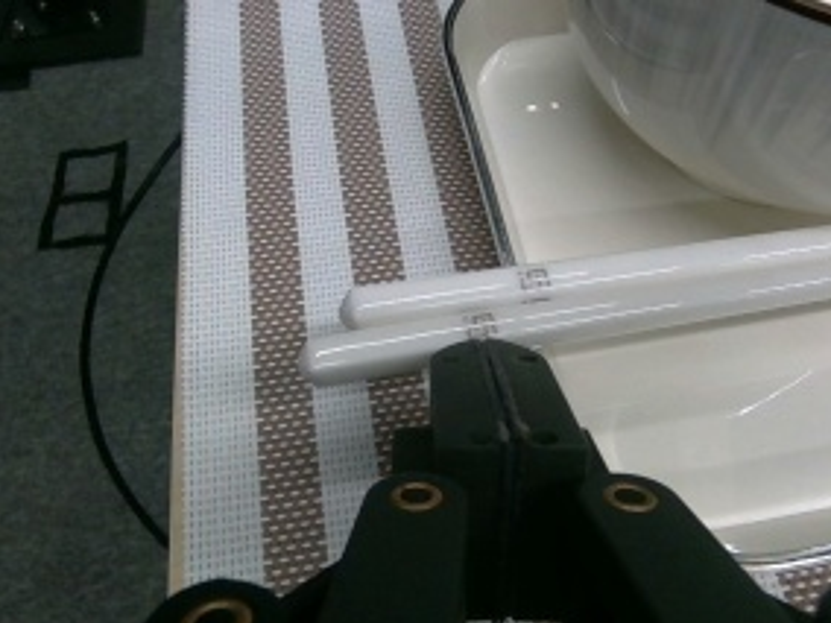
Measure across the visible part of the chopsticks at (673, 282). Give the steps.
Physical size ≈ 1.4 cm
Edges: (668, 251), (681, 326)
Size in pixels = √((681 - 668)² + (326 - 251)²) = 76 px
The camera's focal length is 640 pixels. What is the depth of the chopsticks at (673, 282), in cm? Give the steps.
Distance = focal length · physical size / size in pixels = 640 · 1.4 / 76 = 11.8 cm
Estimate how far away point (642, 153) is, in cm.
15.5
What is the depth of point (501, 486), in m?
0.07
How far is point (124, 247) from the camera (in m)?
0.96
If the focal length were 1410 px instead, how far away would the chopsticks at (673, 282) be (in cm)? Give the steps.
Distance = focal length · physical size / size in pixels = 1410 · 1.4 / 76 = 26.0 cm
